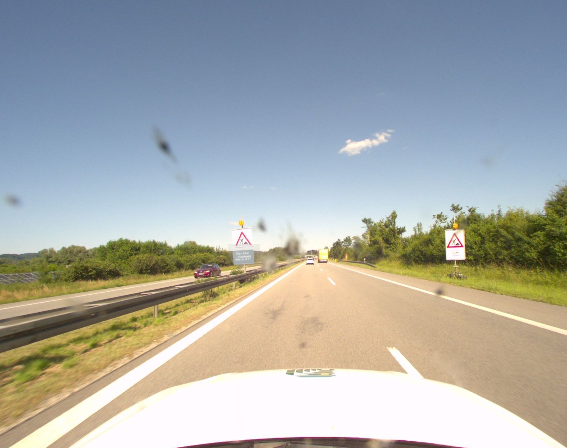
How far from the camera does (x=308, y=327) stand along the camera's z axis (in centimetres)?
624

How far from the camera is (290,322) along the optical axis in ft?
22.1

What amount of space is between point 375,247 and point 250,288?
142 ft

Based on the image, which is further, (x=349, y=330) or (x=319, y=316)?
(x=319, y=316)

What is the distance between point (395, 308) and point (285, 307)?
10.6ft

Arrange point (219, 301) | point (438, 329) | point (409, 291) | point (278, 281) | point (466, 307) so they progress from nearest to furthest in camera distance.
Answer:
point (438, 329), point (466, 307), point (219, 301), point (409, 291), point (278, 281)

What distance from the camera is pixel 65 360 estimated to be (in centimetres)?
440

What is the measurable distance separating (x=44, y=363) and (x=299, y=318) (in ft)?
15.8

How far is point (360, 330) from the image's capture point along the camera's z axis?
578 cm

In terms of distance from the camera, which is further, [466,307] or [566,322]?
[466,307]

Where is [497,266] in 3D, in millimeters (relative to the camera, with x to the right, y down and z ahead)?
(13462, 2606, 17525)

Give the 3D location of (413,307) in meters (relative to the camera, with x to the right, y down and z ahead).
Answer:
(3.83, 2.41, 8.25)

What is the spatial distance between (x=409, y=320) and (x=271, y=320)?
330 cm

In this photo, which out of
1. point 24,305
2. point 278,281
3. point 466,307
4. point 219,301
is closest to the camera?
point 466,307

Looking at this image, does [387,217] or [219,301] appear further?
[387,217]

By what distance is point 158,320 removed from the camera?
23.6 feet

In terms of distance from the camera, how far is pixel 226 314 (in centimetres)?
802

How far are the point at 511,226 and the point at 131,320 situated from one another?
71.8ft

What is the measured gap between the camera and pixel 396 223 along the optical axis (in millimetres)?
46916

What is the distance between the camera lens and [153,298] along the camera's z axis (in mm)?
7301

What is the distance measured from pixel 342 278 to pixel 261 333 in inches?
619

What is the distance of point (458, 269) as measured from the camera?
70.2 ft

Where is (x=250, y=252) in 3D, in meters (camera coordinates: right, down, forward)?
(-2.06, 1.83, 19.02)
